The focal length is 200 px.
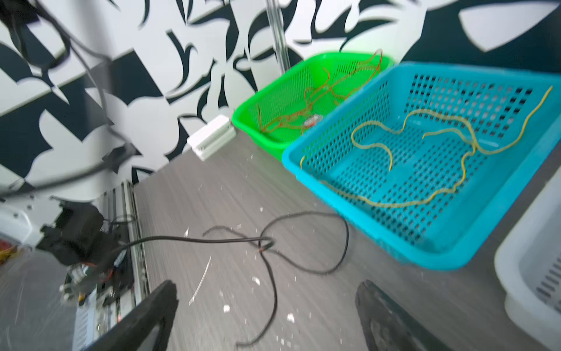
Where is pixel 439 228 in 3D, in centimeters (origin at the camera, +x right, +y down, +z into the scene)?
(24.7, 7.0, 28.5)

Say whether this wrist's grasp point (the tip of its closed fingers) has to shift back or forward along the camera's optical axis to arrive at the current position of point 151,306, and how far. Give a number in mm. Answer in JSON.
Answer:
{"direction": "back", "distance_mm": 26}

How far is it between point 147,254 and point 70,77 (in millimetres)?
464

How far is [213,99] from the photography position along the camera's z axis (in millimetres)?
721

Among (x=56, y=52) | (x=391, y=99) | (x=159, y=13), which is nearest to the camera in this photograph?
(x=391, y=99)

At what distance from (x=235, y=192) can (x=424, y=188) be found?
376 mm

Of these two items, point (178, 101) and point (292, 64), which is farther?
point (292, 64)

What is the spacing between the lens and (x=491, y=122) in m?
0.341

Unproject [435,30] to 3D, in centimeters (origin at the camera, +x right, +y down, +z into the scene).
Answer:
(34.0, -28.1, 40.3)

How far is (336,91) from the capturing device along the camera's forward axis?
610 millimetres

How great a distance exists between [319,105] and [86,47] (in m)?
0.627

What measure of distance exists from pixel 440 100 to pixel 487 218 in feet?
0.960

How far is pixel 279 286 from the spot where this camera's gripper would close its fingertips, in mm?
242

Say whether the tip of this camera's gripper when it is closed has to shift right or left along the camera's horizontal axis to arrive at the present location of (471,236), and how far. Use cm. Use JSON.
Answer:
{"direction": "right", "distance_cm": 18.7}

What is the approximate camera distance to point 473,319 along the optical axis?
0.224 m

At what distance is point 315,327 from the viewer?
0.865 ft

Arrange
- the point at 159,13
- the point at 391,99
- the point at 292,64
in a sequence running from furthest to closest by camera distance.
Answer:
the point at 292,64
the point at 159,13
the point at 391,99

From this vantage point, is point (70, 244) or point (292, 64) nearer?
point (70, 244)

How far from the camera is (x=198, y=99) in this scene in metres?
0.692

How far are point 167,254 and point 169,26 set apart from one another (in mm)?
581

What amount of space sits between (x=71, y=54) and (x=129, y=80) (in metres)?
0.119

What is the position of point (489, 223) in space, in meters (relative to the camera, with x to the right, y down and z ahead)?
(0.206, 0.041, 0.184)

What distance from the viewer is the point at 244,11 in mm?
659

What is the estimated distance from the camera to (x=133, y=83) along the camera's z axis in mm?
573

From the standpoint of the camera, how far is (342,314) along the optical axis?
263 millimetres

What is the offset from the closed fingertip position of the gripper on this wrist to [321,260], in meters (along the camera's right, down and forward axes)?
(0.082, 0.075, 0.220)

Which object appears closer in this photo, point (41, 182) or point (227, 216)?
point (227, 216)
